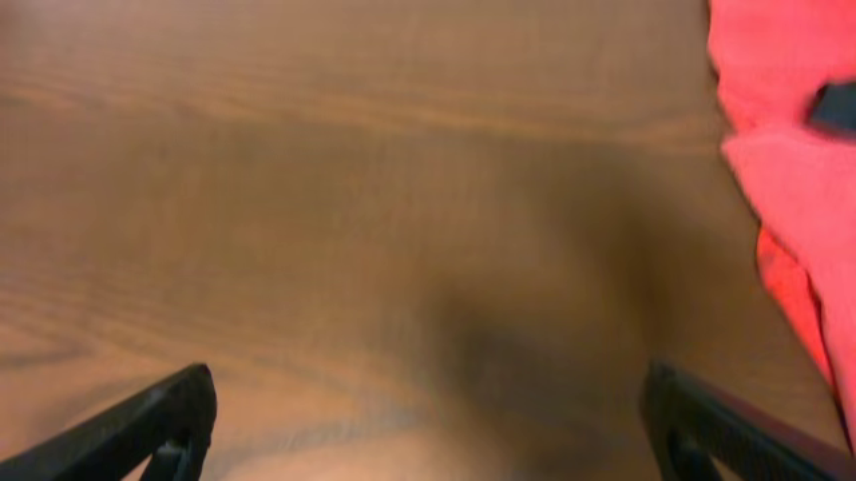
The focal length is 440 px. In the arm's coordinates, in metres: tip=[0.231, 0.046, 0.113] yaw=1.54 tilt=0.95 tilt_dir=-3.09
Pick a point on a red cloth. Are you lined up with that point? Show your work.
Red cloth: at (783, 40)
Spot straight below the gripper: (455, 442)
Error right in the picture ≈ 0.227 m
Error up in the picture ≈ 0.243 m
Picture right, in the arm's axes = (cos(yaw), sin(yaw)) = (cos(1.54), sin(1.54)) = (0.031, 1.000)
Picture up, in the arm's axes = (-sin(yaw), cos(yaw)) = (-1.000, 0.031)
Move = error right * picture right + error up * picture up = 0.227 * (0.031, 1.000) + 0.243 * (-1.000, 0.031) = (-0.236, 0.235) m
Goal = tip + move = (0.231, 0.046) + (-0.236, 0.235) = (-0.005, 0.281) m
Length of the move = sqrt((-0.236)^2 + 0.235^2) = 0.333 m
Lined up (within 0.02 m)? 0.333 >= 0.02, so no
